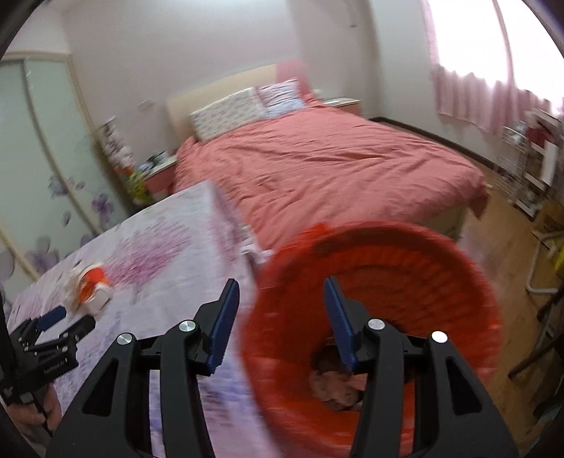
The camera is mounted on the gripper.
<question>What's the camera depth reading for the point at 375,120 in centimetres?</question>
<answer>261</answer>
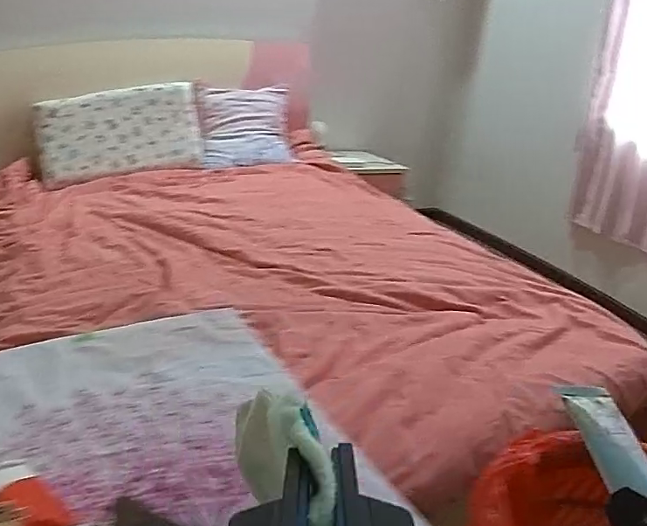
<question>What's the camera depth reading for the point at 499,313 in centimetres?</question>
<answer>123</answer>
